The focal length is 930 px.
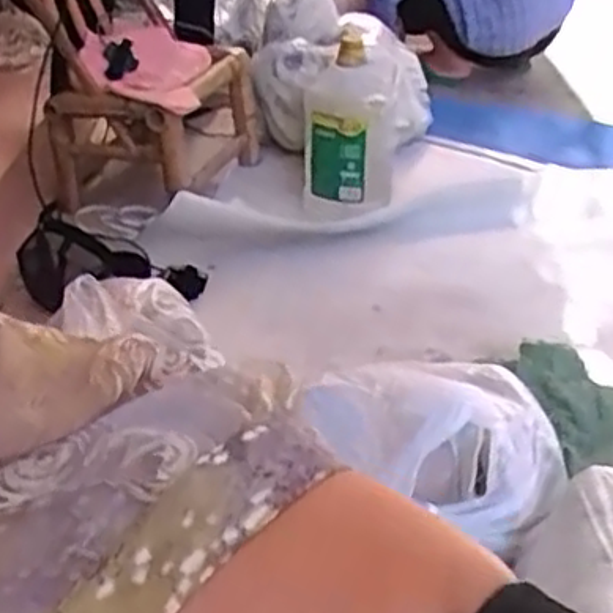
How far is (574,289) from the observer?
1.567 m

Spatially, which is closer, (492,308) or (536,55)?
(492,308)

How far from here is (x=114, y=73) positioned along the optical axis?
1.796 m

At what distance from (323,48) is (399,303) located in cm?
61.4

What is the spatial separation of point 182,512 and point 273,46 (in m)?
1.791

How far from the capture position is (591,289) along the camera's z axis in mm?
1559

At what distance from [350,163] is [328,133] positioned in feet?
0.232

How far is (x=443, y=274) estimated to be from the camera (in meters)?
1.632

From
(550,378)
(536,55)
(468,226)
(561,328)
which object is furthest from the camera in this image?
(536,55)

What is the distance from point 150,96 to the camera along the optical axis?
1.674 meters

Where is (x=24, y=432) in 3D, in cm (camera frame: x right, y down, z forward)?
(-6.7, 3.0, 21.6)

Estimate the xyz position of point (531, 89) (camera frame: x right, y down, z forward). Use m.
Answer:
(0.603, -0.583, 2.544)

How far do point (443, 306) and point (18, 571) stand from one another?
1324 mm

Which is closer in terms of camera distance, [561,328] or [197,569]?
[197,569]

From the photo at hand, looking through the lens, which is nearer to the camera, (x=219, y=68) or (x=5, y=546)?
(x=5, y=546)

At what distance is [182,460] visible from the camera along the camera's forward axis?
0.757 feet

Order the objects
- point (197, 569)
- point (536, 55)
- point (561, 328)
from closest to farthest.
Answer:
1. point (197, 569)
2. point (561, 328)
3. point (536, 55)

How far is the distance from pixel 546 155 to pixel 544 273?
1.679 feet

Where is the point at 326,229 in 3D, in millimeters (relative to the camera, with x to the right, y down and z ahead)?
(38, -145, 1750)

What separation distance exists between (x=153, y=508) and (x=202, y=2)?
2132 millimetres

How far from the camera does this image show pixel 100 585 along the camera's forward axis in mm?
237

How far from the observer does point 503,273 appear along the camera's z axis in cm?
163.7

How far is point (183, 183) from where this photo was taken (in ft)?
5.573
